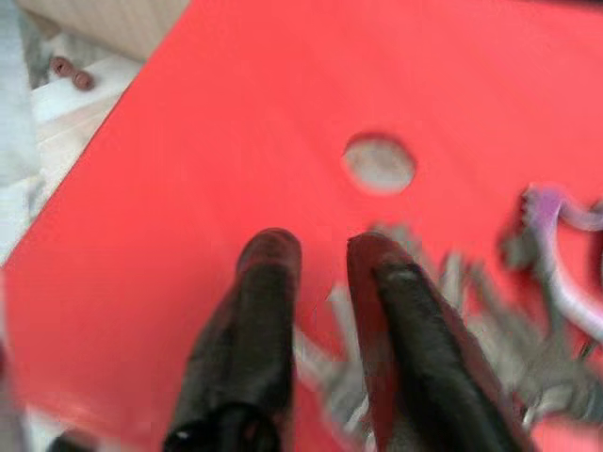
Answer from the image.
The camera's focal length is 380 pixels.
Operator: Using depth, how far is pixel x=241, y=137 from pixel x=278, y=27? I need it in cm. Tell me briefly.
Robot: The distance from pixel x=241, y=137 to pixel x=278, y=27 is 6.5 cm.
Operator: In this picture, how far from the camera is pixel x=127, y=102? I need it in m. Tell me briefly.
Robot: The camera sees pixel x=127, y=102 at a depth of 0.167 m.
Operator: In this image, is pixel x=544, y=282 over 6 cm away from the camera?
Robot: yes
